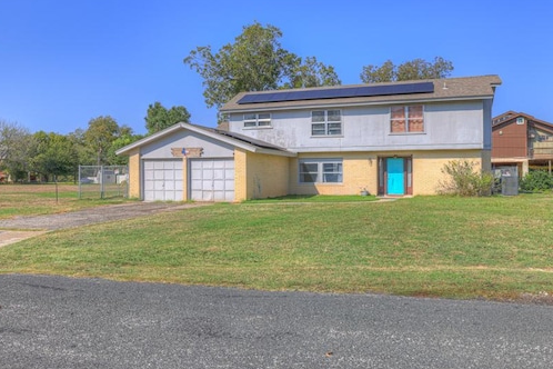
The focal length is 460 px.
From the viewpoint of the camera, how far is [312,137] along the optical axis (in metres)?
24.1

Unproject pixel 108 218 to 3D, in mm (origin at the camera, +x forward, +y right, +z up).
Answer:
(15563, -5661, -1130)

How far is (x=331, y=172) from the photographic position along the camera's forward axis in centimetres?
2422

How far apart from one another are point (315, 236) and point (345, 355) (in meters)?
6.86

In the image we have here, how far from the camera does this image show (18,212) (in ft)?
59.9

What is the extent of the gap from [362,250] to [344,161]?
14.8 meters

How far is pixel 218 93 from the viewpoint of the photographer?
40.8 meters

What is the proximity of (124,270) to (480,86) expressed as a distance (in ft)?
65.3

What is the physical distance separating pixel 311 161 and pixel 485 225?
13722 millimetres

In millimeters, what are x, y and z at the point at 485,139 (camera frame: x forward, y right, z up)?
(21733, 10096, 2174)

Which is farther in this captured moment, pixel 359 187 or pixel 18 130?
pixel 18 130

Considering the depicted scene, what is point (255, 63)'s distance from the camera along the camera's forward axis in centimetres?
3960

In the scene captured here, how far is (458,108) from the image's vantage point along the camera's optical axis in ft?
70.9

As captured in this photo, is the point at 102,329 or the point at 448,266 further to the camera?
the point at 448,266

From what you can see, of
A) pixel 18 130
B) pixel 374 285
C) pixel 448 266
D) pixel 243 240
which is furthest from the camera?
pixel 18 130

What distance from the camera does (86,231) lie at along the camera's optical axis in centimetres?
1230

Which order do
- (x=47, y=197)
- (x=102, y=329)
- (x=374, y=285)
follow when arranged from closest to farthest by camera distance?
(x=102, y=329) < (x=374, y=285) < (x=47, y=197)

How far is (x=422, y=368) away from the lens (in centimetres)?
357

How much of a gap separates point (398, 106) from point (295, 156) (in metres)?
5.94

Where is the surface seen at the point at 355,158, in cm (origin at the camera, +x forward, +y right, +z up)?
(2363, 414, 137)

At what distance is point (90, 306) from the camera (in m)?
5.48

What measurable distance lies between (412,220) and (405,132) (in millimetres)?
11324
